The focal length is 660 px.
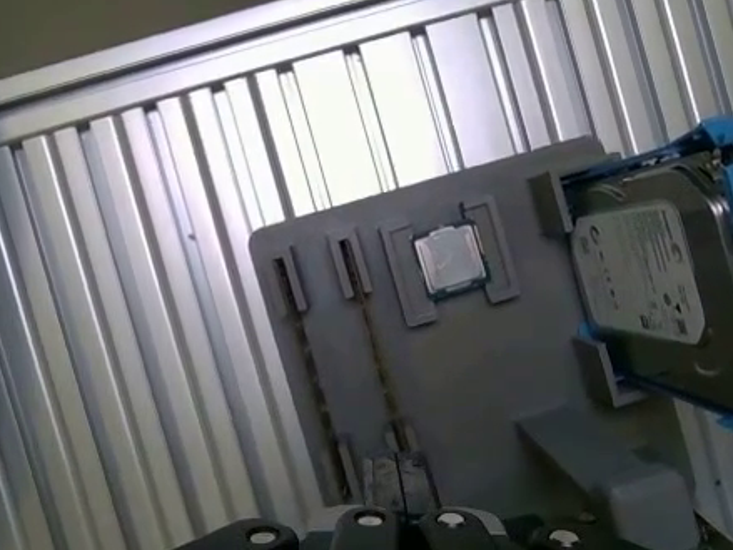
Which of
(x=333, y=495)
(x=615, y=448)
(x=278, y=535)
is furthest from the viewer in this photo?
(x=333, y=495)

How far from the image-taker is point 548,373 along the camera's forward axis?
0.373 metres

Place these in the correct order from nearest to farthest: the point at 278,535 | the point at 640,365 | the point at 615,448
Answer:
the point at 278,535 < the point at 615,448 < the point at 640,365

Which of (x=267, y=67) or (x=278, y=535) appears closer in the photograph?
(x=278, y=535)

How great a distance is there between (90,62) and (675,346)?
13.11 inches

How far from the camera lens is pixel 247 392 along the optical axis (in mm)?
374

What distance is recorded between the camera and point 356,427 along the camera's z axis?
0.369m

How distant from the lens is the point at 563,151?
37.0 centimetres

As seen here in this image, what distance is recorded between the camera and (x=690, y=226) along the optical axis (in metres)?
0.246

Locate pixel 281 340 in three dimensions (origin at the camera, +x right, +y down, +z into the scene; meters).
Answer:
(-0.048, 0.036, 0.368)

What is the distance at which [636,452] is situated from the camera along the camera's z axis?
1.228 feet

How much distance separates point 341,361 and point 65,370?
6.15 inches

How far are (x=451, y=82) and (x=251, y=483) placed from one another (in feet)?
0.832

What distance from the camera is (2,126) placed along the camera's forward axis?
364 millimetres

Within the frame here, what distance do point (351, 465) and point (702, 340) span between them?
7.27 inches

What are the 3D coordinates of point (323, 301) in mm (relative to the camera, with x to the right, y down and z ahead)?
(-24, 15, 366)

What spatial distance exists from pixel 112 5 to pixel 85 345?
3.025ft

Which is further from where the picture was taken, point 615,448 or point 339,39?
point 339,39

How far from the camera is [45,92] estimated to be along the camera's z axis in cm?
36.4

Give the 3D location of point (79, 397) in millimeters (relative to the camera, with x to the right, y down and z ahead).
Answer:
(-163, 69, 368)

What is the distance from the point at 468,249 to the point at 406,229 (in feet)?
0.115

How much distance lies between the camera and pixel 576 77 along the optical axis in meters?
0.376
